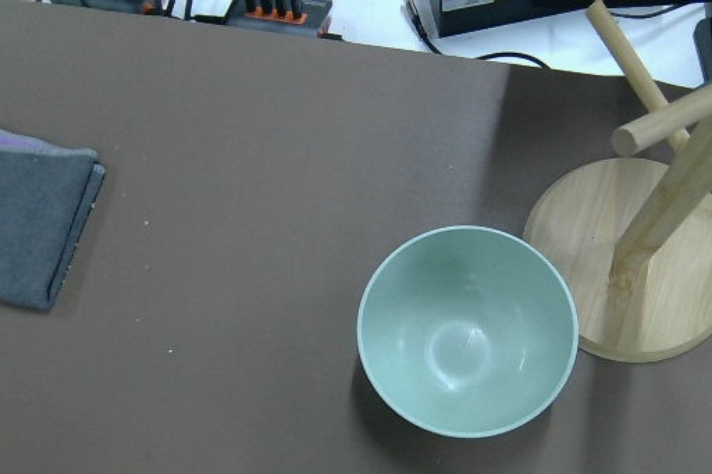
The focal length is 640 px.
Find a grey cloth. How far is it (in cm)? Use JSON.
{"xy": [31, 188], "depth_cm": 48.2}
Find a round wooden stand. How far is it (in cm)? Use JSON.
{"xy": [652, 320], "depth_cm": 43.7}
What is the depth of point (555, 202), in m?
0.462
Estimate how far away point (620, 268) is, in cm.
44.3
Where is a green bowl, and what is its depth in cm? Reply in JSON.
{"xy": [467, 316], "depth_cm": 44.1}
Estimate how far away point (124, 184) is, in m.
0.492
